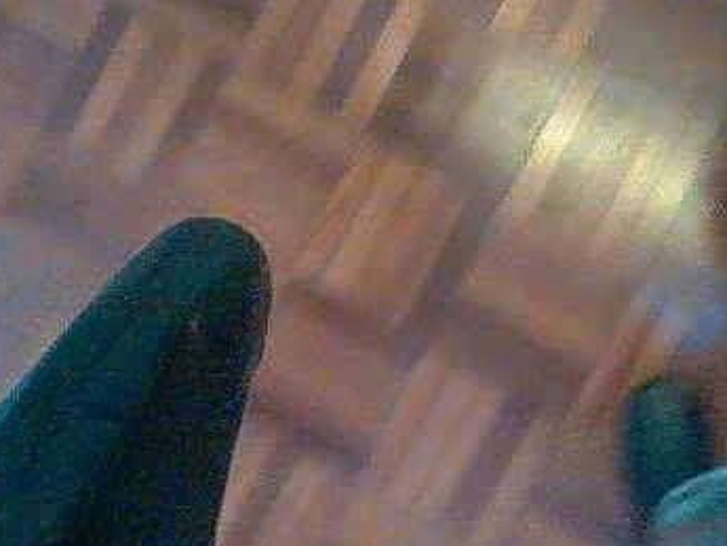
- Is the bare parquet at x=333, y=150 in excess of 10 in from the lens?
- yes
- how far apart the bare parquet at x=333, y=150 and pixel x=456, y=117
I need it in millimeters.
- Just about 96 mm.
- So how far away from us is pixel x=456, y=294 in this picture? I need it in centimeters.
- Somewhere near 64.0 cm.
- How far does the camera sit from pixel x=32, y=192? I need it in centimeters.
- It's roughly 71.7 cm from the lens.
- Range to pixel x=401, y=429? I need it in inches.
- Roughly 25.8 in from the viewpoint.
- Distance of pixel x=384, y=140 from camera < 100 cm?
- yes
